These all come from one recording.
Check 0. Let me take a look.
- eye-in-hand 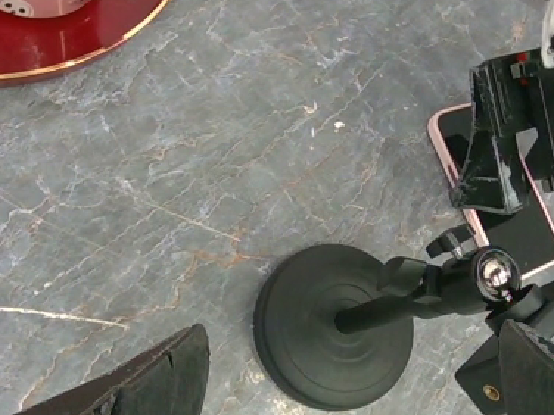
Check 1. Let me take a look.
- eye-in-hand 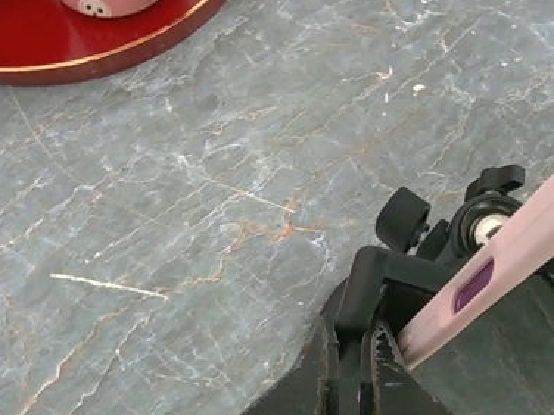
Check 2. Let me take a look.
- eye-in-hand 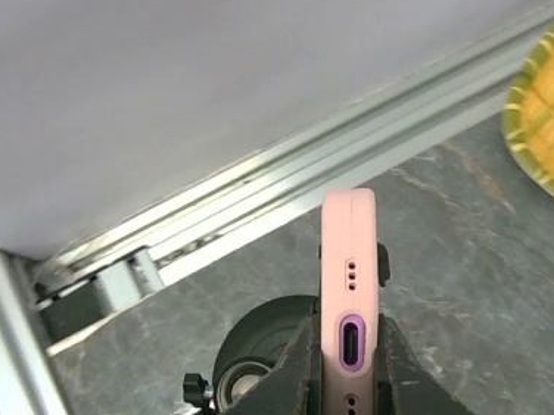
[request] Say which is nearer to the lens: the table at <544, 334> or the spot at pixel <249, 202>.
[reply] the table at <544, 334>
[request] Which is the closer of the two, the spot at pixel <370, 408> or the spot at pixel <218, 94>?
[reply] the spot at pixel <370, 408>
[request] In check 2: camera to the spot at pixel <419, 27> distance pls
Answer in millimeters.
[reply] 413 millimeters
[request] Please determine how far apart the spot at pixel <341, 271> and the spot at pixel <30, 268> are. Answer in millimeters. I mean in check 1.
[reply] 179 millimeters
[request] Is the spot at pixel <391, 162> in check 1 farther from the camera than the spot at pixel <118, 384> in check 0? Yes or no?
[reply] yes
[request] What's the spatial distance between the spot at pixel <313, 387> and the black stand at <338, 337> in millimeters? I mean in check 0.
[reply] 36 millimeters
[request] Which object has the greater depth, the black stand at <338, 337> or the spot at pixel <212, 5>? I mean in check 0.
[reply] the spot at pixel <212, 5>
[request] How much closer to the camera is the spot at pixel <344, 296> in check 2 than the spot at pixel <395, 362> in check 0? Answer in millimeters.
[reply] 260 millimeters
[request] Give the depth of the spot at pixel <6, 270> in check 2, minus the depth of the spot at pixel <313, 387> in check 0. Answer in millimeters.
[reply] 70 millimeters
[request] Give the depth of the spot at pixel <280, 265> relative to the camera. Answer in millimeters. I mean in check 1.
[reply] 341 millimeters
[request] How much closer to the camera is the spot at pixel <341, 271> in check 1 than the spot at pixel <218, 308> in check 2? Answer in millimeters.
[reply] 61 millimeters
